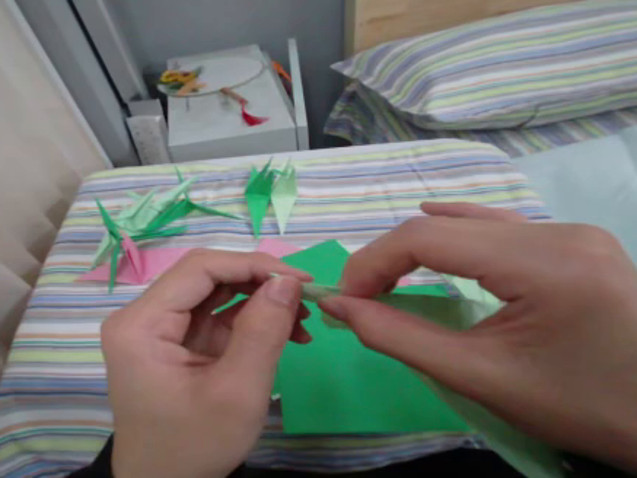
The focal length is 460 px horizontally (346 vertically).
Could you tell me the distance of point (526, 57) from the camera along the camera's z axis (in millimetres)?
873

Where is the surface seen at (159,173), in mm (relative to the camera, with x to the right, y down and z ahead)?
(-202, -110, 555)

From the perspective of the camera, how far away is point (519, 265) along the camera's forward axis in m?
0.14

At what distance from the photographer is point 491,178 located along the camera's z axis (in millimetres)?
531

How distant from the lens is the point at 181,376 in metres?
0.15

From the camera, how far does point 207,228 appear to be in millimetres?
466

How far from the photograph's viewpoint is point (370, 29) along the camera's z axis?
110.8 centimetres

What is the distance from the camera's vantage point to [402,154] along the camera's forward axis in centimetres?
57.2

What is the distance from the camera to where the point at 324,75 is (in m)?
1.46

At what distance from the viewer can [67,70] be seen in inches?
28.71

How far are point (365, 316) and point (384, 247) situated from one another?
33mm

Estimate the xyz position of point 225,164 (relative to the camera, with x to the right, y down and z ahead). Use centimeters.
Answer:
(-11.8, -12.3, 56.3)

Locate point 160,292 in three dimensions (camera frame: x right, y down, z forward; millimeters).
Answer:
(-58, 26, 161)

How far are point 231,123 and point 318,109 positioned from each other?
74.5 centimetres
